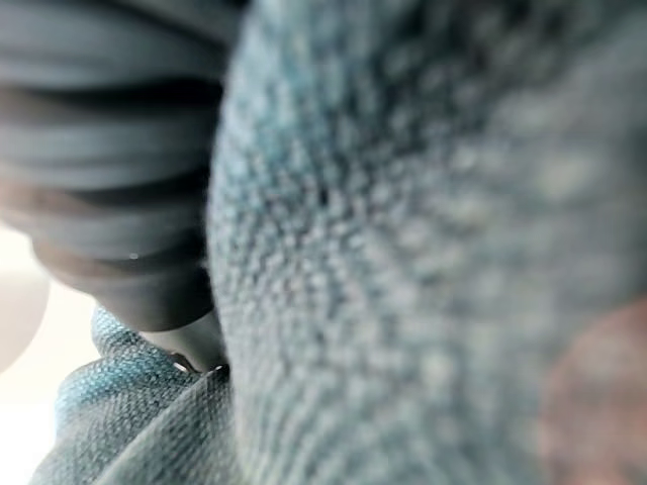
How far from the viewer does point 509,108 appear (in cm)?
7.0

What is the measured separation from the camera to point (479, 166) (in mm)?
74

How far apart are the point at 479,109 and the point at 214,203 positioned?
0.064m

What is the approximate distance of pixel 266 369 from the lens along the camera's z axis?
2.16 inches

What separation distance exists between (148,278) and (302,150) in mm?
50

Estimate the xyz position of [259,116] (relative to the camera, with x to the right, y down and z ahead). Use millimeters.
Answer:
(-8, -19, 43)

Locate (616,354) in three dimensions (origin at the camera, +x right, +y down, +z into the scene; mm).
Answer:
(46, 15, 46)

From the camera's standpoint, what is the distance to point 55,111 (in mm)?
38

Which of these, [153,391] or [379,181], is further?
[153,391]

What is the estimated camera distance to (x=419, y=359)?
0.133 ft

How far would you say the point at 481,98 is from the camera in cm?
7.0

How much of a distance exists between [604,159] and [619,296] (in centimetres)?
3.5

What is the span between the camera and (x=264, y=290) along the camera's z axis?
0.054m

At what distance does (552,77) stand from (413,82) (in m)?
0.051

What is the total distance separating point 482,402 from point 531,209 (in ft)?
0.149

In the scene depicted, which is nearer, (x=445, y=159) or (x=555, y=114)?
(x=445, y=159)

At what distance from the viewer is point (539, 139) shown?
0.069 metres

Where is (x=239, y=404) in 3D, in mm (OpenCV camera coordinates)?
(-16, 31, 63)

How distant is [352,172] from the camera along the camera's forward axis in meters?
0.042

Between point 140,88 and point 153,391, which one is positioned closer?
point 140,88
